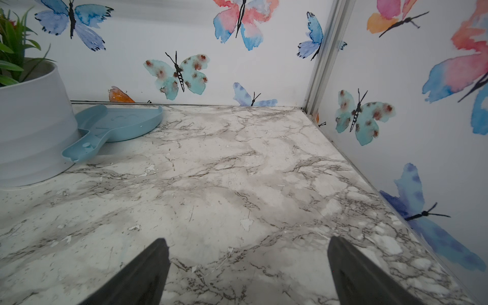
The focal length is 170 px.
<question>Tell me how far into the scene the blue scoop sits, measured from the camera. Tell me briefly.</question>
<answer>The blue scoop is at a depth of 32.9cm.</answer>
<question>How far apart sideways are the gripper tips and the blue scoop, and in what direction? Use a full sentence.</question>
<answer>I need to move sideways to line up with the blue scoop, and the move is 27.1cm left.</answer>
